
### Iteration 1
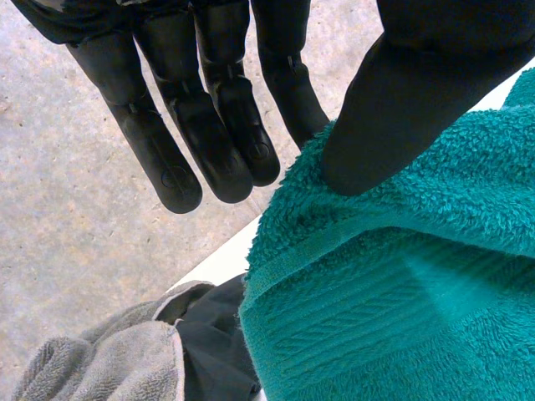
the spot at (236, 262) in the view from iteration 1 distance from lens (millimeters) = 558

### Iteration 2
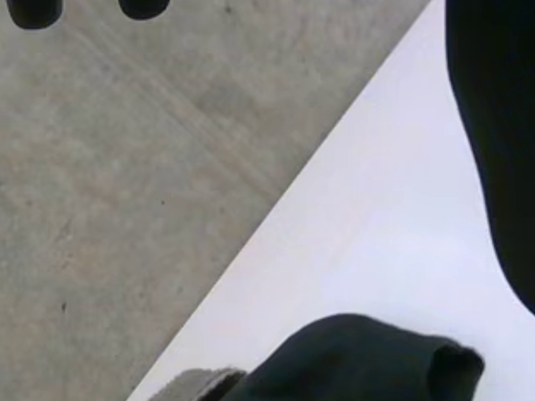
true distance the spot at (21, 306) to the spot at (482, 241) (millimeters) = 382
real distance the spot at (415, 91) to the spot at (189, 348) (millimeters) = 284
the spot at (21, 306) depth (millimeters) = 560
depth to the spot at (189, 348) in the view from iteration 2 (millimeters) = 568
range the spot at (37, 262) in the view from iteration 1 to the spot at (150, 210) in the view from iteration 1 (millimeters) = 199
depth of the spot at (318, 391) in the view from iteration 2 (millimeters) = 333
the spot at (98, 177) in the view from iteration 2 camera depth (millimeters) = 589
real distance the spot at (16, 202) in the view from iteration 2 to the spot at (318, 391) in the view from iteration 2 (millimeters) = 343
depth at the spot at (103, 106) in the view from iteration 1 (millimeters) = 565
